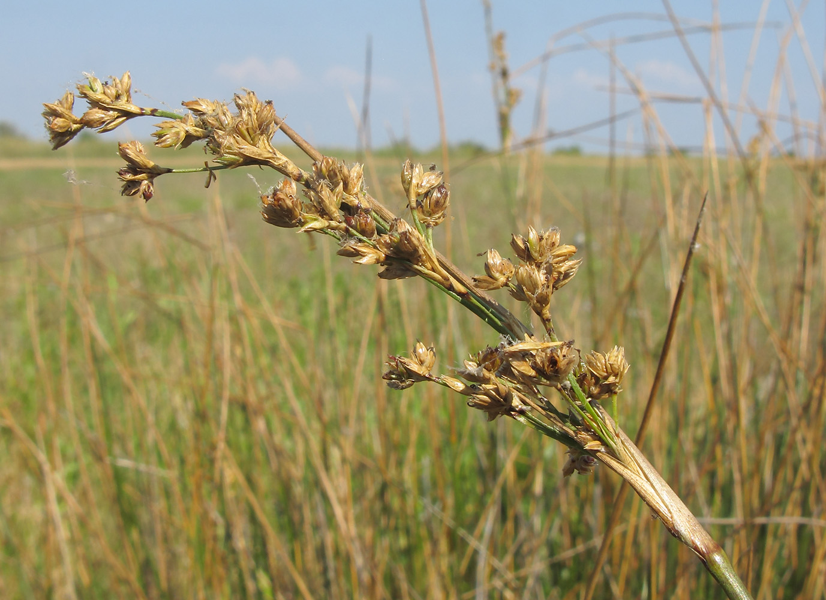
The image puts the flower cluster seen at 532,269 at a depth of 9.1cm.
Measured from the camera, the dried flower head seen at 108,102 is 10.0cm away.
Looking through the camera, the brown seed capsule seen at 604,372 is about 9.2cm away.
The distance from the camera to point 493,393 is 9.0cm.
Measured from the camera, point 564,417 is 9.5cm away.
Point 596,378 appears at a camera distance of 9.3cm.
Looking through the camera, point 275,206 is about 9.4cm away.
